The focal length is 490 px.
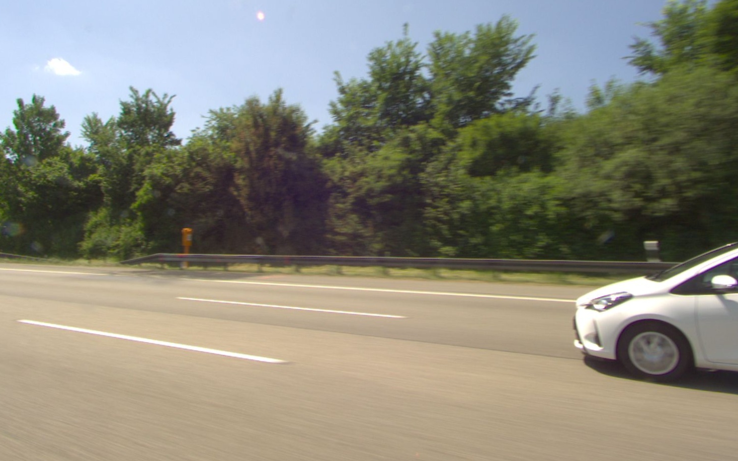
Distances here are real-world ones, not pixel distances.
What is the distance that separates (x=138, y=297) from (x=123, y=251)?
938 inches

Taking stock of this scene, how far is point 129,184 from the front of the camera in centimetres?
3625

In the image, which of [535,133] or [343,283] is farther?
[535,133]

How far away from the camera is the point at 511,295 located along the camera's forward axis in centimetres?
1271

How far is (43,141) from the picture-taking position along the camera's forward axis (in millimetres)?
45149

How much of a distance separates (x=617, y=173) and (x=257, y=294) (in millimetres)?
15664

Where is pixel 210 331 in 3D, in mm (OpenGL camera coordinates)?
(-2537, -1554, -7721)

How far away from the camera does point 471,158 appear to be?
943 inches

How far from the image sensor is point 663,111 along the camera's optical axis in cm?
1850

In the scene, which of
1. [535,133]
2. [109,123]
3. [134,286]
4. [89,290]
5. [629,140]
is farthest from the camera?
[109,123]

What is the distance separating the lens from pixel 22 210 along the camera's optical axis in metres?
42.9

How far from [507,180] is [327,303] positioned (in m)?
14.3

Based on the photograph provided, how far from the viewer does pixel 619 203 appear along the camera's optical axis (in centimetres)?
1868

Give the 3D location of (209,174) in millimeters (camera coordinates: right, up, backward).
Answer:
(-10068, 3427, -30561)

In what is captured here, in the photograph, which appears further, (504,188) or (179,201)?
(179,201)

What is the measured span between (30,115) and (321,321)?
46.6 meters

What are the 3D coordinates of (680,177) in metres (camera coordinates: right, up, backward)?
(11.36, 1.87, -18.91)

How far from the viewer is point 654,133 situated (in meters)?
19.7

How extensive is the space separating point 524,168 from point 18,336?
20941 millimetres

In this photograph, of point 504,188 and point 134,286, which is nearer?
point 134,286

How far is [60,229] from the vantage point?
128 feet

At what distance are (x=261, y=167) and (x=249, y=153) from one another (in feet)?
3.82

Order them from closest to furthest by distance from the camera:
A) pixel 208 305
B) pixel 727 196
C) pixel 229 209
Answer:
pixel 208 305 → pixel 727 196 → pixel 229 209
